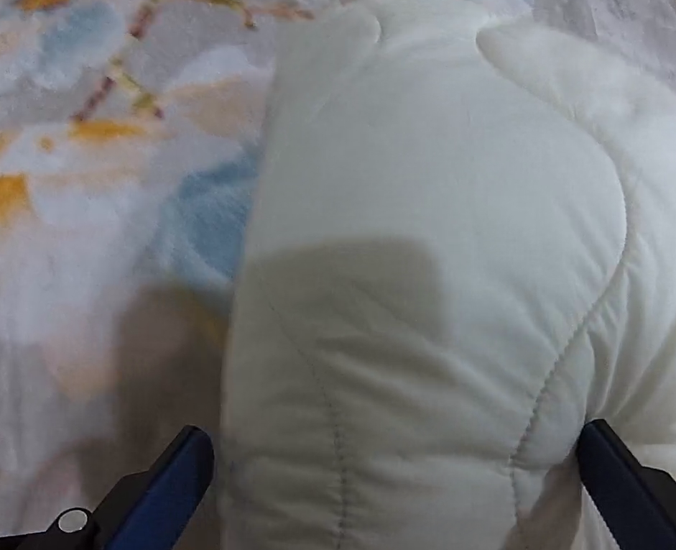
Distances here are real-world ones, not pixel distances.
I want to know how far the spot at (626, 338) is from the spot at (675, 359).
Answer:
2.2 centimetres.
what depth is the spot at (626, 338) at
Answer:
10.4 centimetres.
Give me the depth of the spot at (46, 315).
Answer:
16.8 centimetres.
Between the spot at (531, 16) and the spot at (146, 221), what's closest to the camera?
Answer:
The spot at (146, 221).
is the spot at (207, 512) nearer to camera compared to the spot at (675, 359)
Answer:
No.
